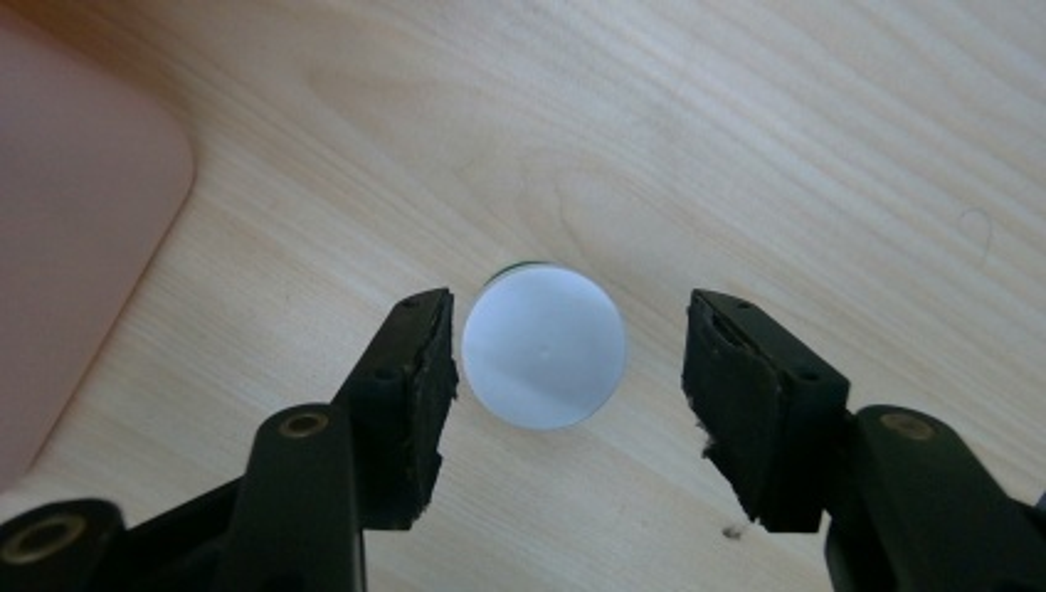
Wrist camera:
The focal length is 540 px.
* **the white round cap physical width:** 4 centimetres
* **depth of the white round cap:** 13 centimetres
